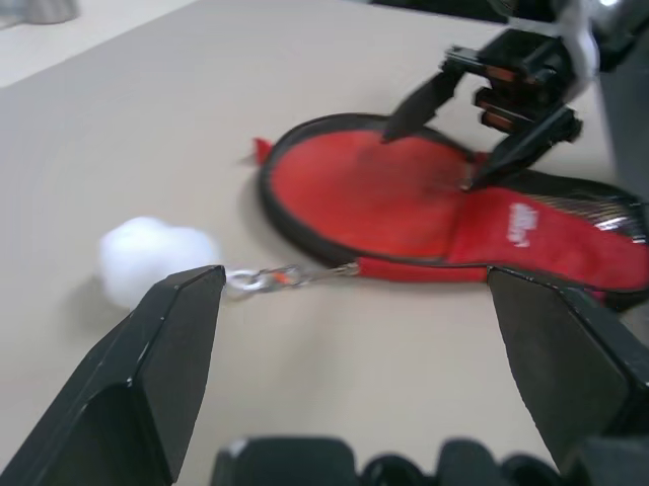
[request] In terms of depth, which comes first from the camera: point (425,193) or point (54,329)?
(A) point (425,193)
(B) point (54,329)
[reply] B
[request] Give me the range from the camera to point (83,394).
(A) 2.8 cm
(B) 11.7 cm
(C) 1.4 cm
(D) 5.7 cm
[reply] D
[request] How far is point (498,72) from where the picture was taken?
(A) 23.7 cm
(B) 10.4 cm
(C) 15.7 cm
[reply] A
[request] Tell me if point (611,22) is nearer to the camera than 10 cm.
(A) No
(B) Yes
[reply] A
